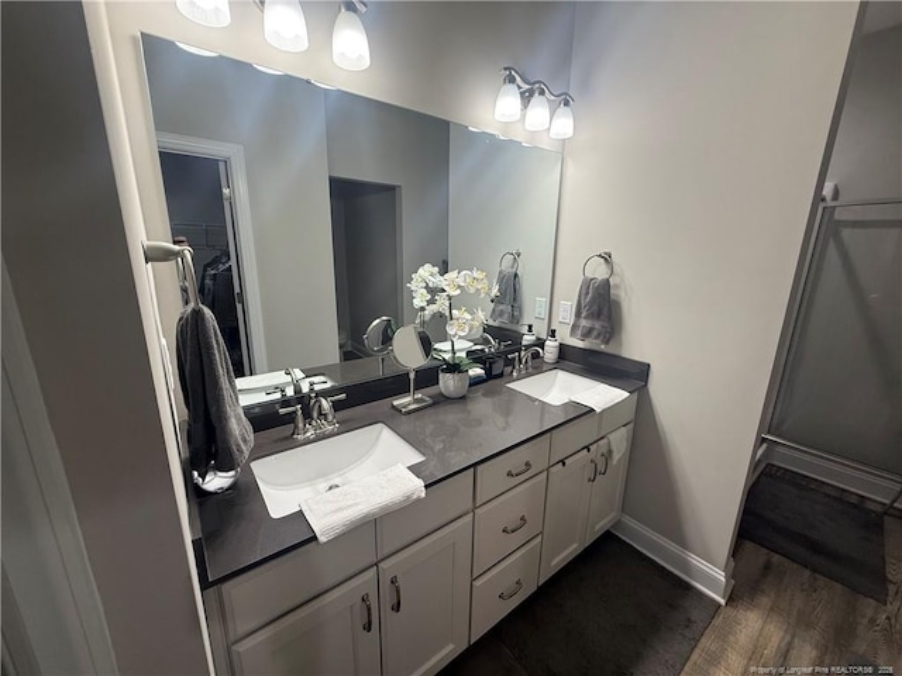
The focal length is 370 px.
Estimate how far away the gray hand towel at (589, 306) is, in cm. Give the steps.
Opposite edges: (602, 277), (590, 342)
True size ≈ 32.4 cm
Apparent size = √((602 − 590)² + (342 − 277)²) = 66 px
Distance = focal length × true size ÷ apparent size = 370 × 32.4 ÷ 66 = 181.6 cm
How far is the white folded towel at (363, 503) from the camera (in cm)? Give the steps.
Opposite edges: (308, 524), (415, 475)
True size ≈ 28.6 cm
Apparent size = √((415 − 308)² + (524 − 475)²) = 118 px
Distance = focal length × true size ÷ apparent size = 370 × 28.6 ÷ 118 = 89.7 cm
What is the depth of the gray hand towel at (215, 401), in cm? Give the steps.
Opposite edges: (202, 304), (224, 471)
True size ≈ 36.5 cm
Apparent size = √((224 − 202)² + (471 − 304)²) = 168 px
Distance = focal length × true size ÷ apparent size = 370 × 36.5 ÷ 168 = 80.4 cm
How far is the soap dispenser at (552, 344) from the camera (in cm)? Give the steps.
Opposite edges: (553, 328), (550, 363)
True size ≈ 19.5 cm
Apparent size = √((553 − 550)² + (363 − 328)²) = 35 px
Distance = focal length × true size ÷ apparent size = 370 × 19.5 ÷ 35 = 206.1 cm
